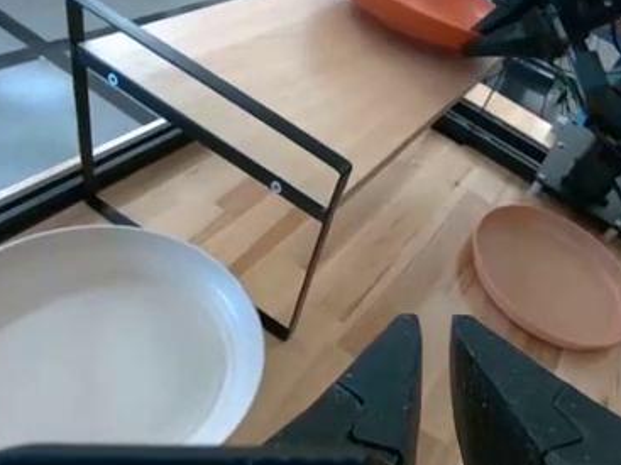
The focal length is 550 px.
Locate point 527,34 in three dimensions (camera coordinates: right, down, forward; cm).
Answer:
(17.7, -16.3, 43.1)

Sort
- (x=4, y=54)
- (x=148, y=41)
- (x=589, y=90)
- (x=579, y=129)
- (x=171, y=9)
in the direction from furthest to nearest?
(x=171, y=9) > (x=4, y=54) > (x=579, y=129) > (x=589, y=90) > (x=148, y=41)

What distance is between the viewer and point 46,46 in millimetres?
2100

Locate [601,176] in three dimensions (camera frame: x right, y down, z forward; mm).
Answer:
(348, -68, 615)

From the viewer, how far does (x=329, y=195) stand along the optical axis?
32.7 cm

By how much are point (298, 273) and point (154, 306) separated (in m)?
0.119

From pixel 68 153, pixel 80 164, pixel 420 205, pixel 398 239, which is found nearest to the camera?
pixel 80 164

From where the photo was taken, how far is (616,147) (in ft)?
1.940

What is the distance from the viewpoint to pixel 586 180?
24.58 inches

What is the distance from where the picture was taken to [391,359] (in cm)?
8.2

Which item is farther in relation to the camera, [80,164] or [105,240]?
[80,164]

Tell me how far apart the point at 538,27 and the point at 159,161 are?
353mm

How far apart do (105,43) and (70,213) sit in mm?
150

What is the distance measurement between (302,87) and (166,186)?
174 mm

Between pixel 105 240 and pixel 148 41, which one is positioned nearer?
pixel 148 41

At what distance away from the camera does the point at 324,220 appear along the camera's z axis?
0.326 metres

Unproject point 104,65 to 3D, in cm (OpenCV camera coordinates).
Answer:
(-12.8, -10.5, 36.8)

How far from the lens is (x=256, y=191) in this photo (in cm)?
53.6

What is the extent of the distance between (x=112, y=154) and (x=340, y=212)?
0.208m

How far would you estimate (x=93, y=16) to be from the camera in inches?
13.79

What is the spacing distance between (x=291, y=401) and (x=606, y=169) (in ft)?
1.534

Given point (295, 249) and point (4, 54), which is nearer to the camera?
point (295, 249)

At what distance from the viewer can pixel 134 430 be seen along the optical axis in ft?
1.166
